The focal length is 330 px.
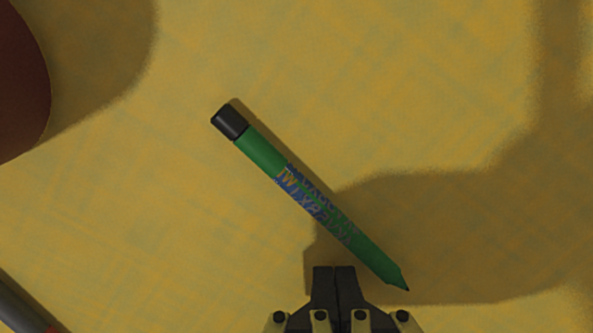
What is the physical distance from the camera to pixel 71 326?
0.559ft

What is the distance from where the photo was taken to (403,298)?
161 mm

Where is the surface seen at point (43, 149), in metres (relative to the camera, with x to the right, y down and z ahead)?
(-0.100, -0.007, 0.131)

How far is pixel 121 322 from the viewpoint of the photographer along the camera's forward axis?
0.169 meters

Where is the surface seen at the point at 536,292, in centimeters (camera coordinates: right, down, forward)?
(11.6, 6.1, 15.9)

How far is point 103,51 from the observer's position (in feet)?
0.379

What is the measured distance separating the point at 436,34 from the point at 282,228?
9.6 centimetres

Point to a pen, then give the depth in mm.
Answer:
(306, 193), 127 mm

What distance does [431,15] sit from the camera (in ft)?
0.362

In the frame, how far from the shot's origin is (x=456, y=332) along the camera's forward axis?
0.559 ft

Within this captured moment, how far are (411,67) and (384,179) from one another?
0.148 feet

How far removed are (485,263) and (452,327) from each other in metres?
0.042

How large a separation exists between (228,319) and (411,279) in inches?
3.67

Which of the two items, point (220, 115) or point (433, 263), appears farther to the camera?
point (433, 263)

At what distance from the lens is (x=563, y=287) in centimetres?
15.8

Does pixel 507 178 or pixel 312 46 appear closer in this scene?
pixel 312 46

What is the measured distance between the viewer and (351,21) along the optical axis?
4.38 inches
